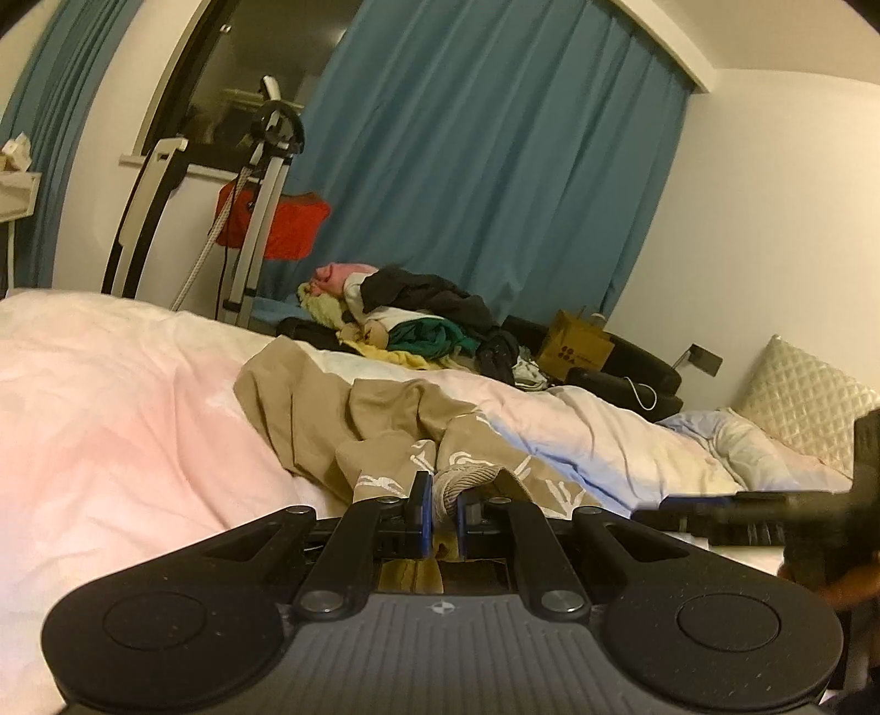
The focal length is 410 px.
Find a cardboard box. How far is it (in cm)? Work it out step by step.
Location: (576, 344)
Endpoints: (547, 335), (603, 365)
Size in pixels = √((603 − 547)² + (365 − 335)²) = 64 px
Real size ≈ 29.0 cm
Depth = focal length × real size / size in pixels = 410 × 29.0 / 64 = 185.8 cm
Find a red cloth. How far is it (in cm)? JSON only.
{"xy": [301, 214], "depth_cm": 105.4}
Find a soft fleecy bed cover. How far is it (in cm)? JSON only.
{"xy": [132, 455], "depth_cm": 24.8}
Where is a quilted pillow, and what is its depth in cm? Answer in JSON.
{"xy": [792, 378], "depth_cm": 107.6}
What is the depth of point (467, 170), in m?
1.512
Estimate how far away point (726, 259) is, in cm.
148.9
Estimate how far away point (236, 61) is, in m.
1.204
